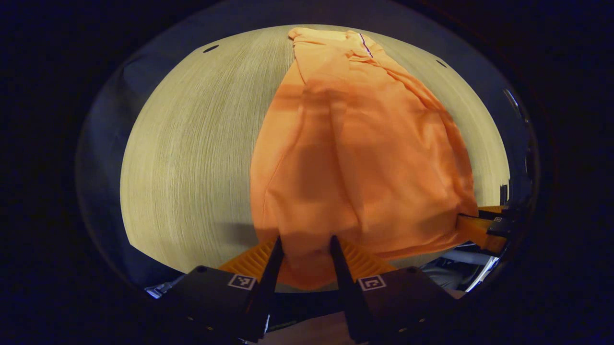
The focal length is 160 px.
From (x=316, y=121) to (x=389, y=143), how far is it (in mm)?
90

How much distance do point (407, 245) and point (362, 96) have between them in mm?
218

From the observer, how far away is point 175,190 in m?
0.150

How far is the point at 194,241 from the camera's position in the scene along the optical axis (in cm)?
13.9

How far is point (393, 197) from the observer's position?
14.7cm

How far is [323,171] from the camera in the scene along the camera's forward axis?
154mm

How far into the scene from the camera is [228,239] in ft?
0.463

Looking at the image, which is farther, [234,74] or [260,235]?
[234,74]

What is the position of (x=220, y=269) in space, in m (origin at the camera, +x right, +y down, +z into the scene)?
(-0.059, 0.072, 0.073)

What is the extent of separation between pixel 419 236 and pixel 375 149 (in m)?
0.132

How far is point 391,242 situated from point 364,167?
10.0 centimetres

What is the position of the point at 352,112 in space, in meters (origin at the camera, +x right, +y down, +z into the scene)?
(0.055, -0.087, 0.165)

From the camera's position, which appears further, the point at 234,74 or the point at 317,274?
the point at 234,74

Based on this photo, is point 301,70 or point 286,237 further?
point 301,70

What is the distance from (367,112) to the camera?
0.539ft

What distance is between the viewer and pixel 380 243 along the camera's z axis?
0.135 meters

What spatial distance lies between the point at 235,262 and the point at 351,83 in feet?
0.862

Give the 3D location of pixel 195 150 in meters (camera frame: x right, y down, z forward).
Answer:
(-0.145, -0.038, 0.159)

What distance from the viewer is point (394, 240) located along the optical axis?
135mm

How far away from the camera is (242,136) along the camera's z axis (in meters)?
0.162

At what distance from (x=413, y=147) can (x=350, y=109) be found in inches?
3.81
